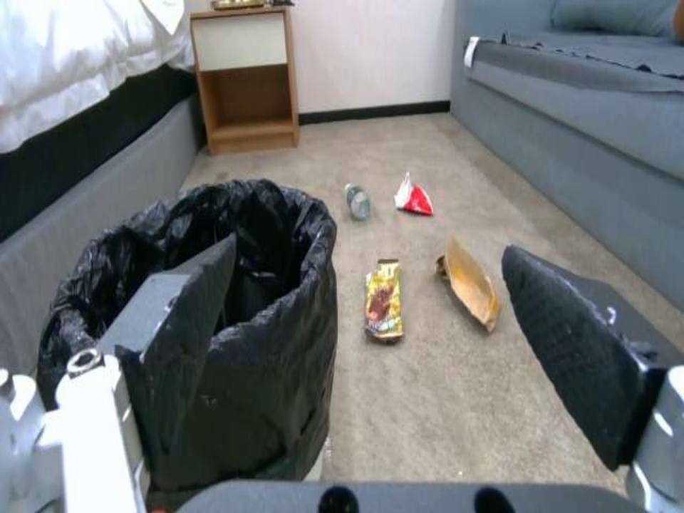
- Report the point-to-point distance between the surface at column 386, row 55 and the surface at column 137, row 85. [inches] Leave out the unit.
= 46.2
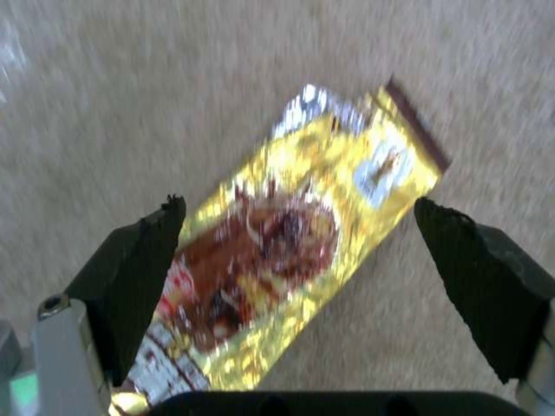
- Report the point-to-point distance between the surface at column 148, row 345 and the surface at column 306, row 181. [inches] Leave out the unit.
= 3.9
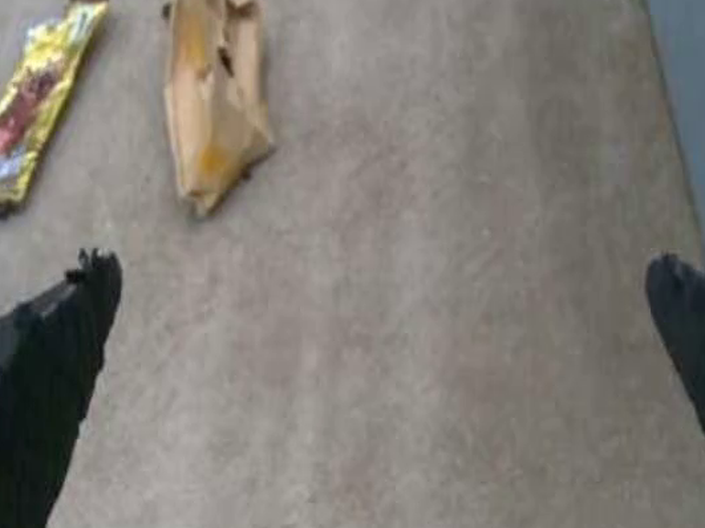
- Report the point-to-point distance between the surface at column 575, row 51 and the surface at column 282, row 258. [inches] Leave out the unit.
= 12.0
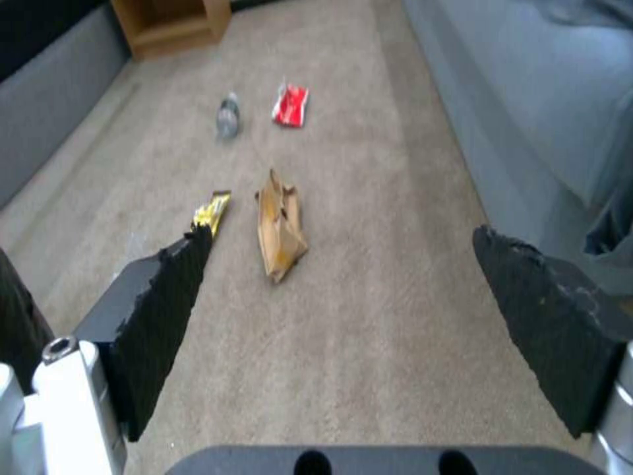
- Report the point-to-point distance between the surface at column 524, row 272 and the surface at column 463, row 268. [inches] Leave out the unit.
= 18.9
